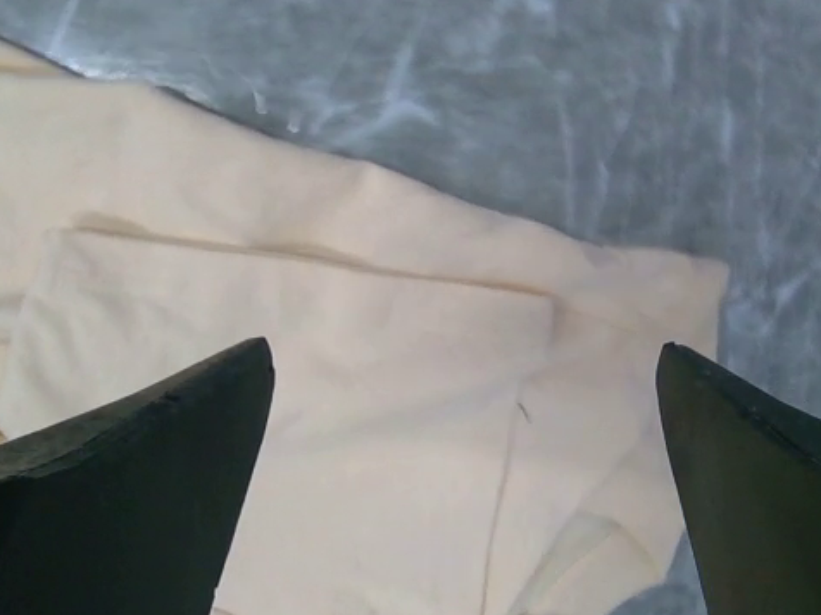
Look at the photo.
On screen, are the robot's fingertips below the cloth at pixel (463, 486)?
no
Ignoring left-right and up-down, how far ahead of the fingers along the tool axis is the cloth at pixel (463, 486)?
0.038 meters
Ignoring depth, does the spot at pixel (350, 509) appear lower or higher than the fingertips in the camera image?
lower
